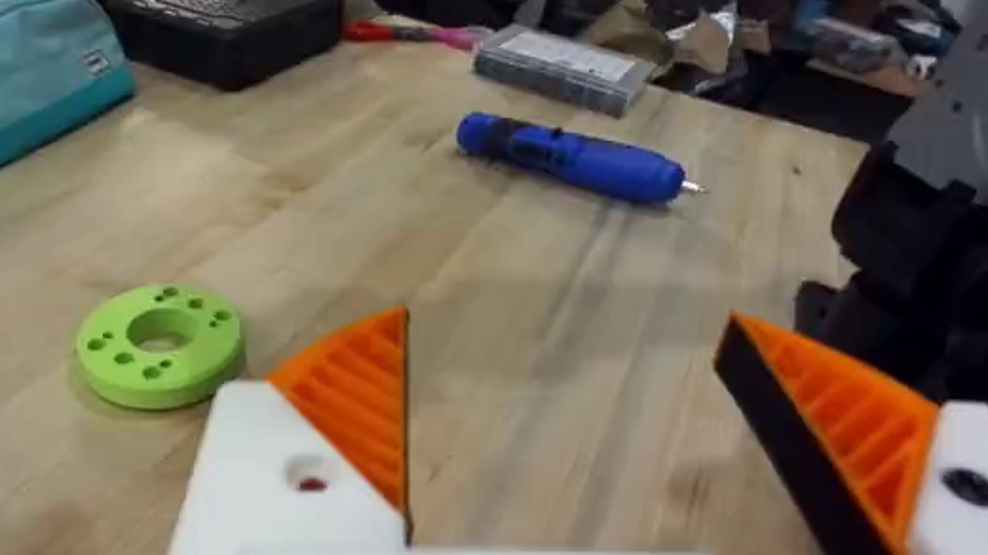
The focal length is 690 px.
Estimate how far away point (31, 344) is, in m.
0.392
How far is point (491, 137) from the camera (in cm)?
63.5
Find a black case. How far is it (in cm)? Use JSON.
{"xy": [227, 31], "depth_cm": 67.3}
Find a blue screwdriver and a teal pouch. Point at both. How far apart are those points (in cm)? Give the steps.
Blue screwdriver: at (620, 170), depth ≈ 59.7 cm
Teal pouch: at (12, 71), depth ≈ 54.2 cm
Difference in the image plane ≈ 49.8 cm
Depth difference = 59.7 − 54.2 = 5.5 cm
Total distance = √(difference in the image plane² + depth difference²) = √(49.8² + 5.5²) = 50.1 cm
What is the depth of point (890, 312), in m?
0.376
